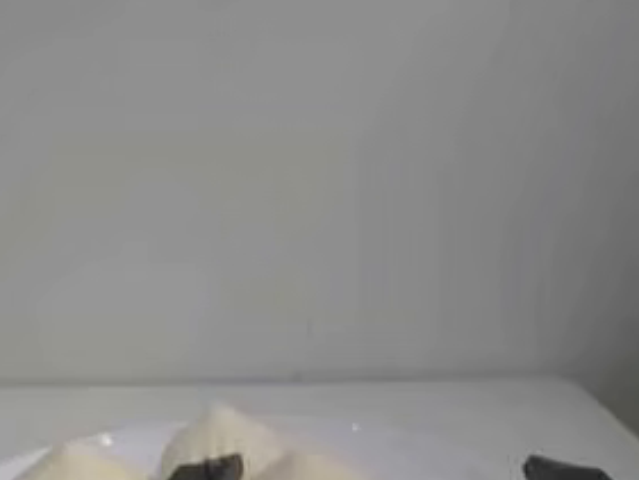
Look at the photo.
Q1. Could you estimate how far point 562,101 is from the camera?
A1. 66.1 centimetres.

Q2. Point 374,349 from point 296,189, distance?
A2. 16.7 centimetres.

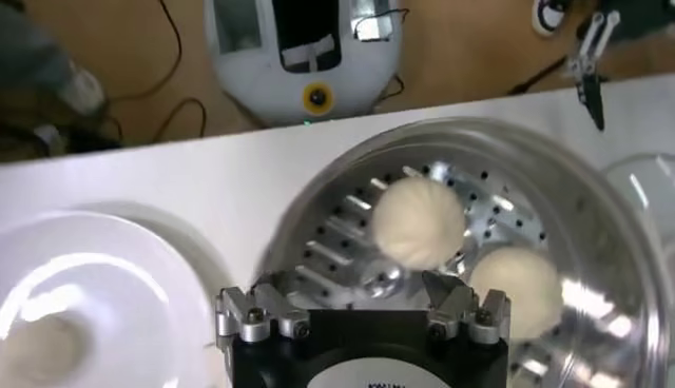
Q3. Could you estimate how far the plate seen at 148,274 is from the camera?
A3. 41.6 centimetres.

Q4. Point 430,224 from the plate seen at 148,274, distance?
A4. 34.8 centimetres.

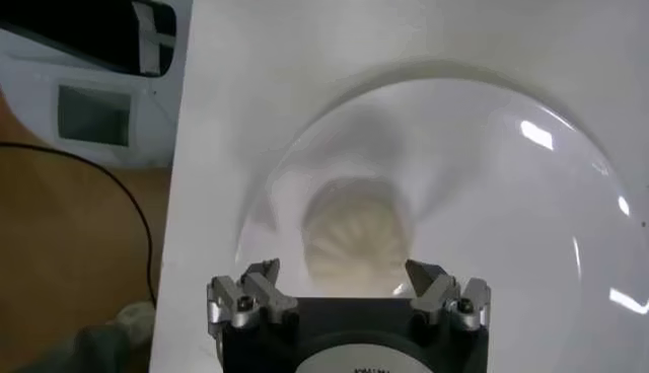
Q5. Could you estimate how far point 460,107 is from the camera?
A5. 25.1 centimetres.

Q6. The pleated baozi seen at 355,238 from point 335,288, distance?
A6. 3.9 centimetres.

